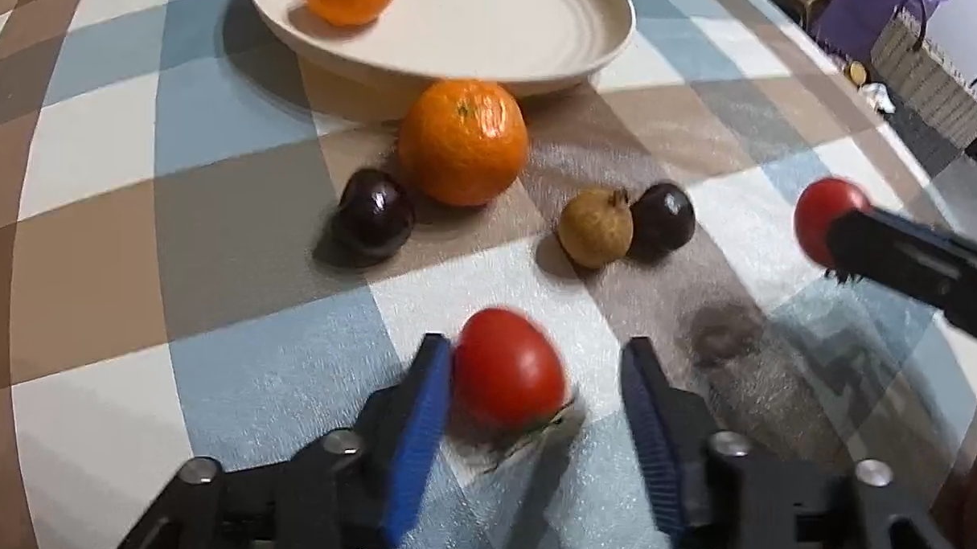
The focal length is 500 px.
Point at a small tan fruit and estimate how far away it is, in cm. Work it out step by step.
Location: (595, 228)
Edge pixels: (588, 189), (601, 267)
Size in pixels = √((601 − 588)² + (267 − 189)²) = 79 px
Physical size ≈ 2.5 cm
Depth = focal length × physical size / size in pixels = 500 × 2.5 / 79 = 15.8 cm
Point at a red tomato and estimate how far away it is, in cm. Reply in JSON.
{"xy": [510, 381], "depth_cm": 11.2}
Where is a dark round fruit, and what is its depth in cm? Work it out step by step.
Location: (371, 221)
Edge pixels: (355, 254), (393, 179)
Size in pixels = √((393 − 355)² + (254 − 179)²) = 84 px
Physical size ≈ 2.5 cm
Depth = focal length × physical size / size in pixels = 500 × 2.5 / 84 = 14.9 cm
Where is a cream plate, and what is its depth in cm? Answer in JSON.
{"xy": [532, 14], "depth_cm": 25.4}
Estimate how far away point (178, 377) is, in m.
0.107
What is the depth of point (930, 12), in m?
0.956
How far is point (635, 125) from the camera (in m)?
0.225
